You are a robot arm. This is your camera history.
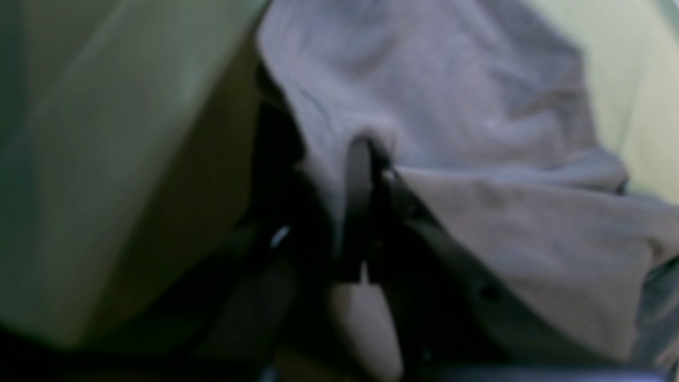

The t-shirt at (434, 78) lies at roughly 281 millimeters from the camera.
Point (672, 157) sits 453 millimeters from the camera.
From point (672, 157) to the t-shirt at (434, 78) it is 413 millimeters.
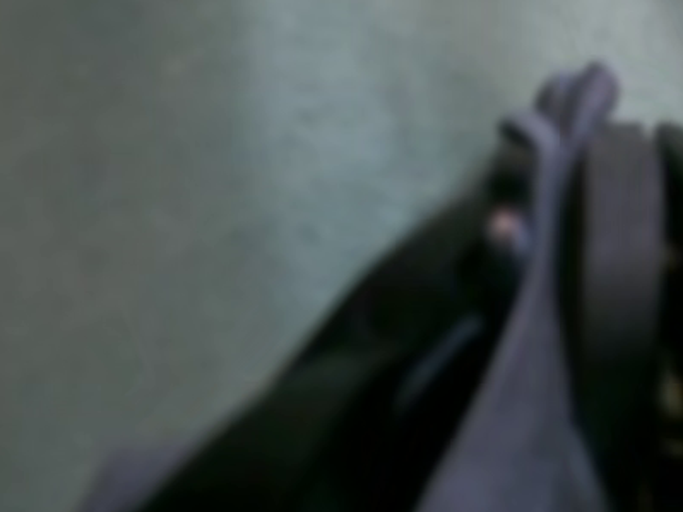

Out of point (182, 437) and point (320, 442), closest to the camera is point (320, 442).
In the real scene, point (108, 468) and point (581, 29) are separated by 81 millimeters, point to point.
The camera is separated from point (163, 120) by 127 millimeters.
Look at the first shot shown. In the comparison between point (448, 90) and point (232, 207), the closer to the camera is point (232, 207).
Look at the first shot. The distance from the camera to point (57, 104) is 201 millimeters.
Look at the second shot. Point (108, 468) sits 121 millimeters from the camera.
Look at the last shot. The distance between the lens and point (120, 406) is 122 millimeters.
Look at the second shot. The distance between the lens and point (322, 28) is 127 millimeters.
